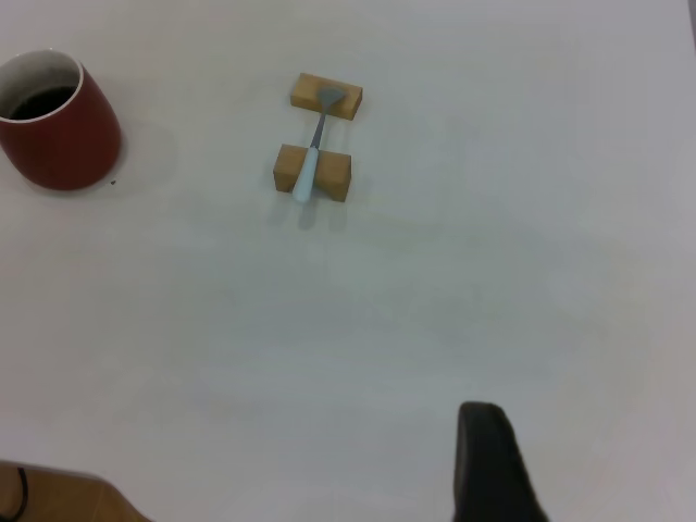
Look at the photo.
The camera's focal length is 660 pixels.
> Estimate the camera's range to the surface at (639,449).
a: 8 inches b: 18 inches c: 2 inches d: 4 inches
b
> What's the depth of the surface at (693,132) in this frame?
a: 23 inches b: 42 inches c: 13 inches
a
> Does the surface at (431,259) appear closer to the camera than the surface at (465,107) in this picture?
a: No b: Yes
b
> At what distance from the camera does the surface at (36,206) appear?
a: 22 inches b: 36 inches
a
